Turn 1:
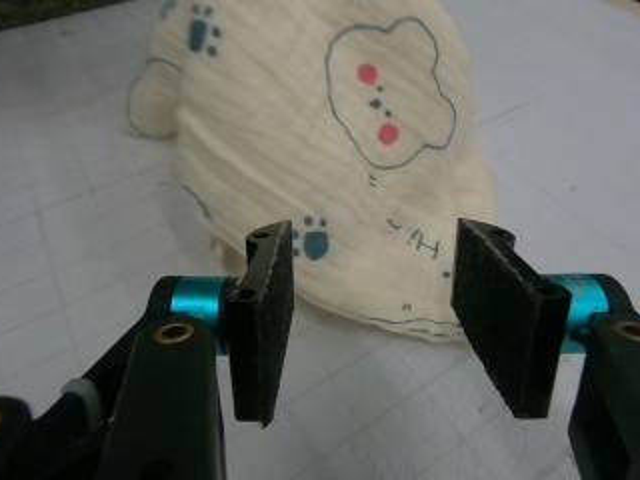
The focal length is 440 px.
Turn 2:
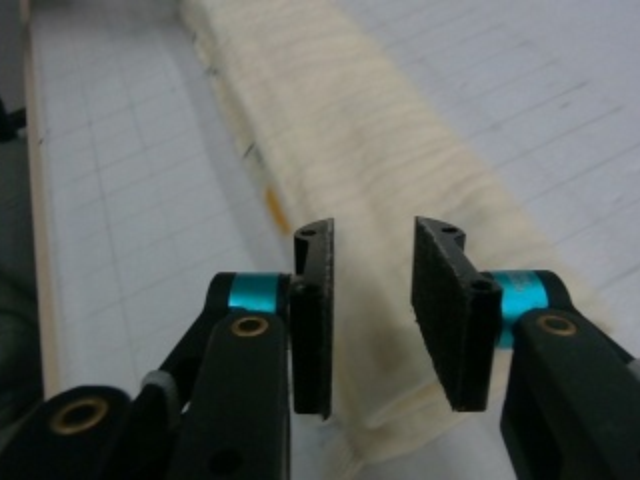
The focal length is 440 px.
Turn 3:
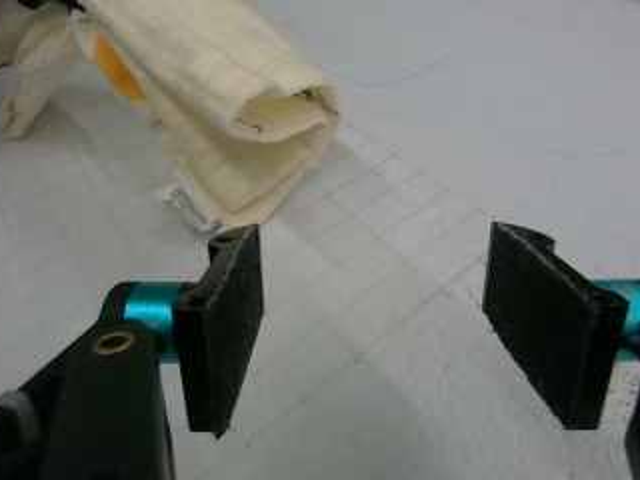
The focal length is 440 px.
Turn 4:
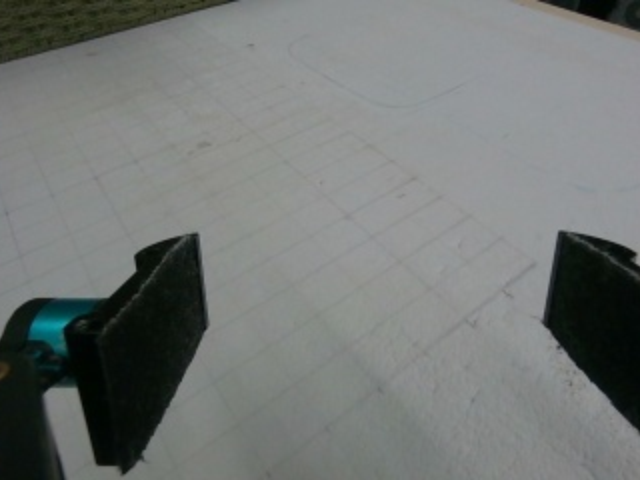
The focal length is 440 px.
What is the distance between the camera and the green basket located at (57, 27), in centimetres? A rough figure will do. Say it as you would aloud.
thirty-seven centimetres
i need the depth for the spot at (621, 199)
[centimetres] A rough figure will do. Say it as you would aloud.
twenty-two centimetres
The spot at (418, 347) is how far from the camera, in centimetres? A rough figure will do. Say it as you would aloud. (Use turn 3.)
seventeen centimetres
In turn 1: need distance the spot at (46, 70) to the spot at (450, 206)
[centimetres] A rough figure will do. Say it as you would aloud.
twenty-seven centimetres
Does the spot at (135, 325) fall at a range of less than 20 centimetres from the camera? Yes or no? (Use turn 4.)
yes
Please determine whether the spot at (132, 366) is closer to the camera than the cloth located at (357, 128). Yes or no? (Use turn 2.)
yes
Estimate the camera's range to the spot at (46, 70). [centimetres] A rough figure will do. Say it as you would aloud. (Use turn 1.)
twenty-eight centimetres
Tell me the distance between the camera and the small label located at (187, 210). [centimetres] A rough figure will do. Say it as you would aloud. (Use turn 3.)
twenty-two centimetres
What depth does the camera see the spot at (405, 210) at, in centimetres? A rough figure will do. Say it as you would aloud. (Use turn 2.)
sixteen centimetres
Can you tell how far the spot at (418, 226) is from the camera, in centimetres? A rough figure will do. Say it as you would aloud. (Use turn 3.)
twenty-one centimetres
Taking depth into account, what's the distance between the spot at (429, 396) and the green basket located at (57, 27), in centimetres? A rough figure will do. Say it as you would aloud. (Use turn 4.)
forty-two centimetres
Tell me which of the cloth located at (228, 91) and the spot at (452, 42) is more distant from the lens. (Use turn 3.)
the spot at (452, 42)
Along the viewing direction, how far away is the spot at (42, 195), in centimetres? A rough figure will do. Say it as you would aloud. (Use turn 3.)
twenty-five centimetres
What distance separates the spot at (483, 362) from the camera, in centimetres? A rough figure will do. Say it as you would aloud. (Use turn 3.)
sixteen centimetres
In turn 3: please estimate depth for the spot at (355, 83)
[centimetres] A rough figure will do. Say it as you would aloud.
thirty centimetres
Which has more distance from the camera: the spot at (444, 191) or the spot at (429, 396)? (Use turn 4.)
the spot at (444, 191)
